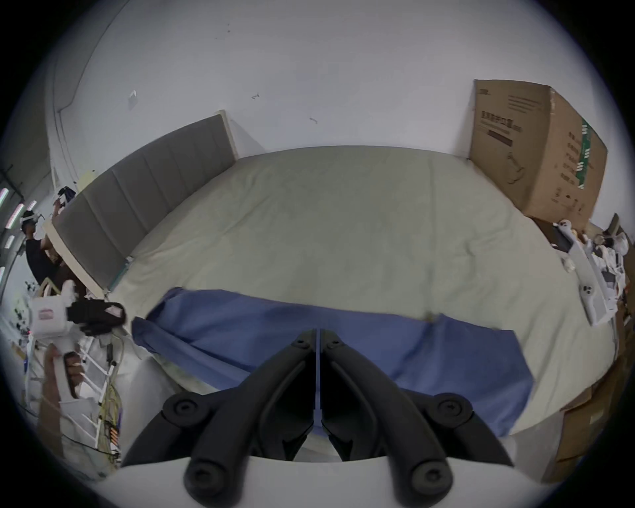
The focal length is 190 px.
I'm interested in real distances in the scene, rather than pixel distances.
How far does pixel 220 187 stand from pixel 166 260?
460 mm

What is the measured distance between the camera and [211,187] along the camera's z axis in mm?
785

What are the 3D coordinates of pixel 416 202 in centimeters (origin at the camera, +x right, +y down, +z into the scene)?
(26.9, -14.1, 45.5)

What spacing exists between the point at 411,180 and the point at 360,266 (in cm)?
42.8

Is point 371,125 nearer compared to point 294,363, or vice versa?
point 294,363

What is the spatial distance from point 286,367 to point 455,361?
0.241 m

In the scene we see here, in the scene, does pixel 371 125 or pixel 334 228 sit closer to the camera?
pixel 334 228

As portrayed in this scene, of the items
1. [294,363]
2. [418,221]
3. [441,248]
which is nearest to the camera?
[294,363]

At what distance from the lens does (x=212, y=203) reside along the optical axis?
0.633m

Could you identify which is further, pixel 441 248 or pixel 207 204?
pixel 207 204

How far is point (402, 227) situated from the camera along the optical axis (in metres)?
0.391

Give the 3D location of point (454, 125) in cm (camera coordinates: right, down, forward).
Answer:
(75.4, -70.9, 68.7)

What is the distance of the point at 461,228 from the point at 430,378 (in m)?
0.358

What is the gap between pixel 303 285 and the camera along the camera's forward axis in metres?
0.319

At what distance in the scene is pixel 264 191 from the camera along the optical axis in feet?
2.012

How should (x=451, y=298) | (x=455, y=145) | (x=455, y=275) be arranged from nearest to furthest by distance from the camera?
(x=451, y=298) → (x=455, y=275) → (x=455, y=145)

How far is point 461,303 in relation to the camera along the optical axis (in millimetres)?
243

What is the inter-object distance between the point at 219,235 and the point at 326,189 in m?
0.342

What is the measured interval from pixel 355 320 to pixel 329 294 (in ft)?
0.213

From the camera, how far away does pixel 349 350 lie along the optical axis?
0.262 feet

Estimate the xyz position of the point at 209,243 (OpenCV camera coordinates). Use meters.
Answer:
(-0.286, -0.030, 0.446)

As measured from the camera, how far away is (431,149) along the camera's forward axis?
0.842 metres

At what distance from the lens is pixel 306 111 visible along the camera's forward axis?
86.5cm
